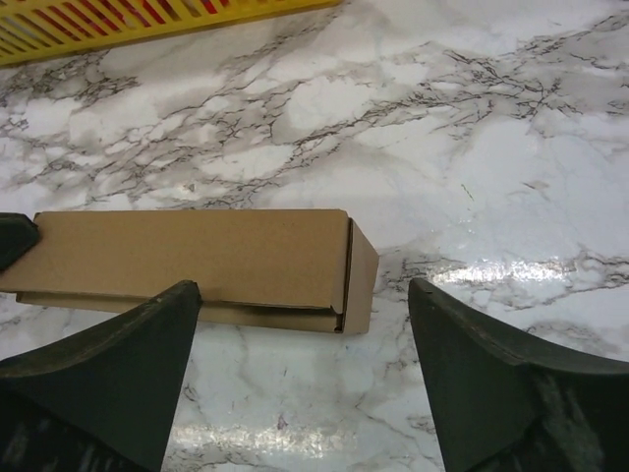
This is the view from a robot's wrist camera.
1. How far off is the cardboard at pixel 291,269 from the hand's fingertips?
12mm
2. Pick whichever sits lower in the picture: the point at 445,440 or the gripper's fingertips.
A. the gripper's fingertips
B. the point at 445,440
B. the point at 445,440
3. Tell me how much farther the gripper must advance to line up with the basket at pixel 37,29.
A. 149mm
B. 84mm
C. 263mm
C. 263mm
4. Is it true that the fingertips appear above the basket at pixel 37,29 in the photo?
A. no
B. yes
A. no
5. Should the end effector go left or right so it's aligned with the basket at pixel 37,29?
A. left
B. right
A. left
